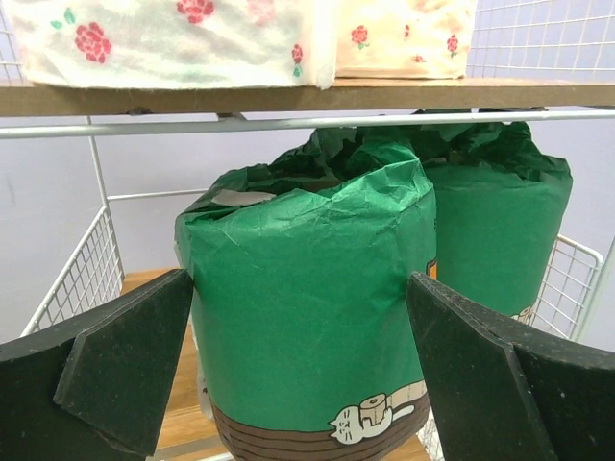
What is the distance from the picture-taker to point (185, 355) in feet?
0.795

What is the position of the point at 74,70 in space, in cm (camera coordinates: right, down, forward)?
(-6.4, -4.5, 10.1)

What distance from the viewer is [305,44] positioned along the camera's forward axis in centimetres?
11.9

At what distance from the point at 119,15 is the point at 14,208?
0.996 feet

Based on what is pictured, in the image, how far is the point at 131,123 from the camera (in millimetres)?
117

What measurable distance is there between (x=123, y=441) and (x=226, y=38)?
0.111 meters

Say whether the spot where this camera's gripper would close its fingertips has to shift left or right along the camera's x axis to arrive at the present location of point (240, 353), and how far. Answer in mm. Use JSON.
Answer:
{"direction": "left", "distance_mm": 20}

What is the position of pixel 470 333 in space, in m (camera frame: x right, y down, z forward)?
(0.038, 0.023, 0.088)

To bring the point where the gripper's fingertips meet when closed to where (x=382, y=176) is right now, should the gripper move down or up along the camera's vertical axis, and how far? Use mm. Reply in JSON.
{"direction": "up", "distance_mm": 40}

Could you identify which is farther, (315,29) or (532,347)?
(315,29)

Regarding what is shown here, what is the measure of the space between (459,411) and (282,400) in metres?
0.073

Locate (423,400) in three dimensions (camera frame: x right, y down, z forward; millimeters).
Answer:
(48, 70, 159)

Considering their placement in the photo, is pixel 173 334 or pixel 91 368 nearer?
pixel 91 368

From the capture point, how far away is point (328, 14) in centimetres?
11.5

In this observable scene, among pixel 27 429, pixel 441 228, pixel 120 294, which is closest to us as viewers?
pixel 27 429

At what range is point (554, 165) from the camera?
21.0 cm

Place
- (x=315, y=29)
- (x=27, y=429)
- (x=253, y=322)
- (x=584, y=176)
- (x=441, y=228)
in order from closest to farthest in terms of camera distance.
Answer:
(x=27, y=429) < (x=315, y=29) < (x=253, y=322) < (x=441, y=228) < (x=584, y=176)

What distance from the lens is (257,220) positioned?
5.07 inches

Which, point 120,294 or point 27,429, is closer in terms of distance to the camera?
point 27,429

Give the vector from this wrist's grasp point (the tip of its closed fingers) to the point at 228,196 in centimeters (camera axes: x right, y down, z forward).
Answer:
(-2.7, -3.4, 0.3)

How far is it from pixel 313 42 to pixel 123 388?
115 mm

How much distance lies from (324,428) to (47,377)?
0.354ft

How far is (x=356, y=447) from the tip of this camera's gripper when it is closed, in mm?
71

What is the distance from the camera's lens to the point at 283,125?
0.130 meters

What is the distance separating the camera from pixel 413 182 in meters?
0.140

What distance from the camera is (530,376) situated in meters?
0.064

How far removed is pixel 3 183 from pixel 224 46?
1.009 feet
